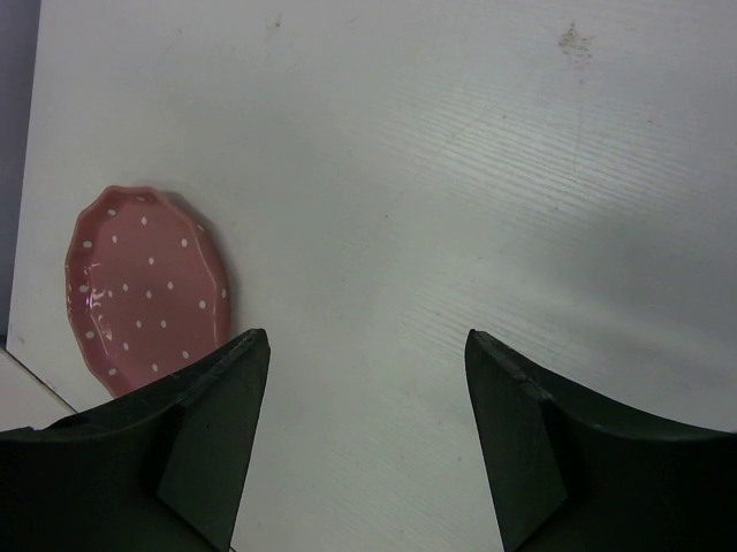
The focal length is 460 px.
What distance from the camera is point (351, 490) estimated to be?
0.33 m

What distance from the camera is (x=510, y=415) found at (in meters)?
0.10

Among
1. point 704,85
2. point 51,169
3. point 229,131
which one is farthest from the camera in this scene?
point 51,169

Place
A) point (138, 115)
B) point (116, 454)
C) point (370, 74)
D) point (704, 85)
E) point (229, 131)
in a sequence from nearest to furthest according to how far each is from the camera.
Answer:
point (116, 454), point (704, 85), point (370, 74), point (229, 131), point (138, 115)

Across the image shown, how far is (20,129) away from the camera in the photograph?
0.48 metres

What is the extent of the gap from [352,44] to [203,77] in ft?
0.43

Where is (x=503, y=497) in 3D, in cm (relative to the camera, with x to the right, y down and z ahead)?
(3.3, 5.3, 10.7)

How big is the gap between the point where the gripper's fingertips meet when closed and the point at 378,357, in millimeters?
158

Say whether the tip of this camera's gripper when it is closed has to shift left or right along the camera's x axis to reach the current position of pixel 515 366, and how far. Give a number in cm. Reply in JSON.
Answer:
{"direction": "right", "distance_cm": 3.5}

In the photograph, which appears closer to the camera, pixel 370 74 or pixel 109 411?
pixel 109 411

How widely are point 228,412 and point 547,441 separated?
0.234 feet

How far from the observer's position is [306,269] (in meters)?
0.32

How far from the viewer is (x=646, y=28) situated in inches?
8.49

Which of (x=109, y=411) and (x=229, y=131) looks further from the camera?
(x=229, y=131)

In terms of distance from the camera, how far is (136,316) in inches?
15.78

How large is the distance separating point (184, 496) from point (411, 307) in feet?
0.70

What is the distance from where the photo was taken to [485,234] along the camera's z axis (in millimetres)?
262

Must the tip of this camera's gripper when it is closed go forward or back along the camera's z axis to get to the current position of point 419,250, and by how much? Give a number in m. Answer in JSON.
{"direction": "forward", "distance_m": 0.132}

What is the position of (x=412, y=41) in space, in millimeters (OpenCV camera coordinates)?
(29, -138, 269)

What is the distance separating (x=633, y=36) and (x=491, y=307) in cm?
15.4

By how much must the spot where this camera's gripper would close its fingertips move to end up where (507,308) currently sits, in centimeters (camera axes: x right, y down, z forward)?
(8.2, -0.1, 11.1)

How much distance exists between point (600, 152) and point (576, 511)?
0.686 ft

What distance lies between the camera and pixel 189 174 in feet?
1.19

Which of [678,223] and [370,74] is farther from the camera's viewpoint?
[370,74]

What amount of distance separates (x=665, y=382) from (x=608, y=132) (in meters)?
0.13

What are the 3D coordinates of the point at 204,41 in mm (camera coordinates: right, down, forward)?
(-121, -176, 341)

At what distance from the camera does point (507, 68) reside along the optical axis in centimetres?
24.6
